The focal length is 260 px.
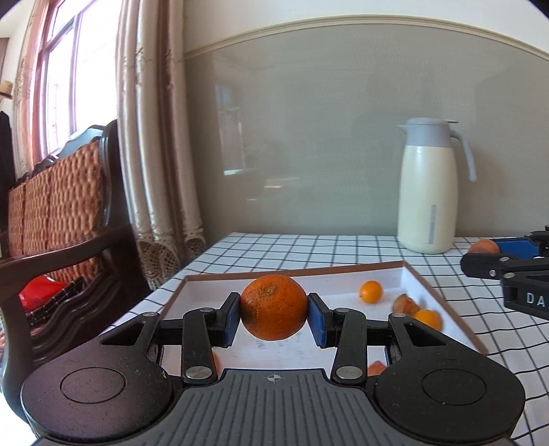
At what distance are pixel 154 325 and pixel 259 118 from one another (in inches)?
24.63

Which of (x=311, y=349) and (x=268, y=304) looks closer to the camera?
(x=268, y=304)

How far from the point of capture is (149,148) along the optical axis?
56.4cm

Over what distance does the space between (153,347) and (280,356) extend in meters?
0.21

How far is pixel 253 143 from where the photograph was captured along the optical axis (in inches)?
25.10

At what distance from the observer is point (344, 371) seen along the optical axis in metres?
0.06

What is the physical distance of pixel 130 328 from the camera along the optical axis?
8.0 centimetres

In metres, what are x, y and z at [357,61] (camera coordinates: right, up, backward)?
(0.199, 0.423, -0.492)

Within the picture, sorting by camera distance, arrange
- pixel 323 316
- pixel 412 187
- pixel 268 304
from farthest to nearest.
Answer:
pixel 412 187
pixel 268 304
pixel 323 316

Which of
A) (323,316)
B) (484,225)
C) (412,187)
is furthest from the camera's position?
(484,225)

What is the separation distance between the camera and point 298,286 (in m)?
0.14

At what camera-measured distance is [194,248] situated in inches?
27.35

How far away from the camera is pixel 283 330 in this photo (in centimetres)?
12.9

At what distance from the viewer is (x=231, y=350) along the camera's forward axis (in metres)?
0.27

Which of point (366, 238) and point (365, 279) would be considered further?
point (366, 238)

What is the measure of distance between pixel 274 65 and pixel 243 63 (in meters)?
0.09

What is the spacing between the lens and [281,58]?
0.54 meters

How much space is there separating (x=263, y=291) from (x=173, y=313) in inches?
8.48

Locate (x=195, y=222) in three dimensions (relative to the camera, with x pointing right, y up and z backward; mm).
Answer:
(-216, 40, -684)

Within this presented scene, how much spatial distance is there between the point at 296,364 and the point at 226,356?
0.261 feet

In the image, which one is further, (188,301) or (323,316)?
(188,301)

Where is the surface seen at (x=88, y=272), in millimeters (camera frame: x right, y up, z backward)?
(-605, -116, -668)

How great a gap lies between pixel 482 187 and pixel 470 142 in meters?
0.12
